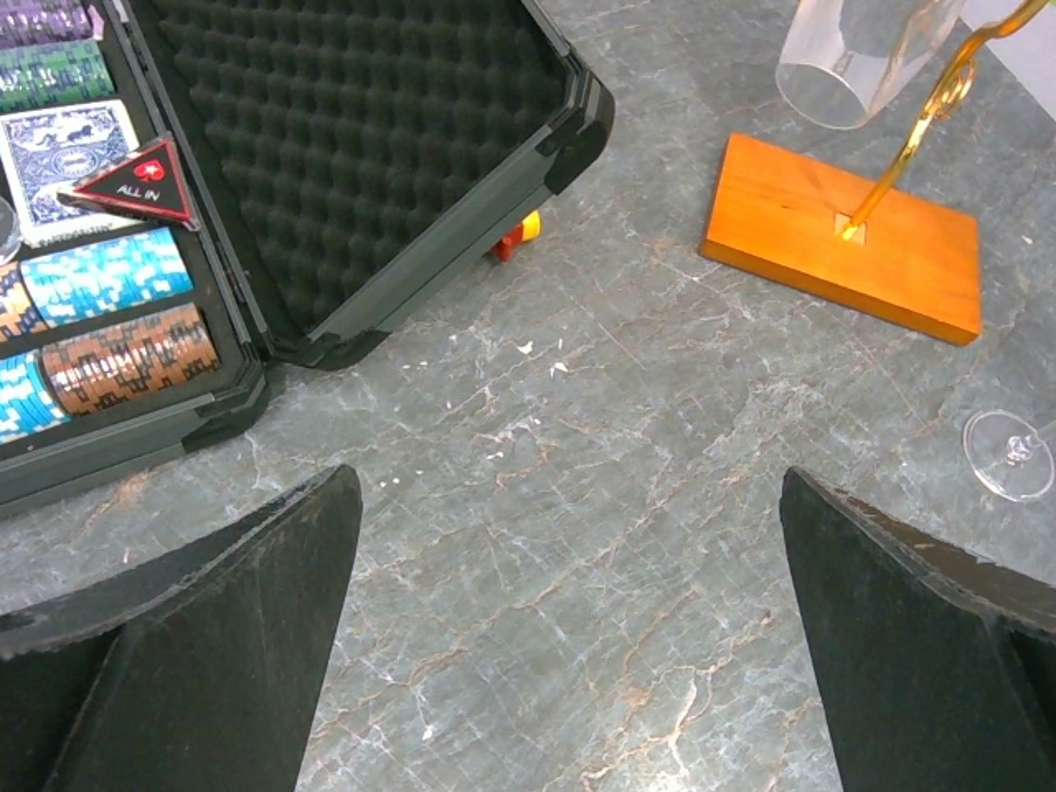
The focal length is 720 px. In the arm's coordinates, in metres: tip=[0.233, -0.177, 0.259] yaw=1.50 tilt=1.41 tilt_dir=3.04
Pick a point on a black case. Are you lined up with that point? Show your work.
Black case: at (385, 122)
Spot straight below the gripper: (488, 677)
Error right in the image ≈ -0.079 m
Error up in the image ≈ 0.253 m
Image right, in the arm's axes = (cos(yaw), sin(yaw)) = (cos(1.50), sin(1.50)) = (0.071, 0.997)
Image up, in the arm's axes = (-sin(yaw), cos(yaw)) = (-0.997, 0.071)
Move = error right * image right + error up * image up = -0.079 * (0.071, 0.997) + 0.253 * (-0.997, 0.071) = (-0.258, -0.061) m
Target = tip + move = (0.233, -0.177) + (-0.258, -0.061) = (-0.025, -0.238) m
Distance to move = sqrt((-0.258)^2 + (-0.061)^2) = 0.265 m
Lined up (within 0.02 m)? 0.265 >= 0.02, so no
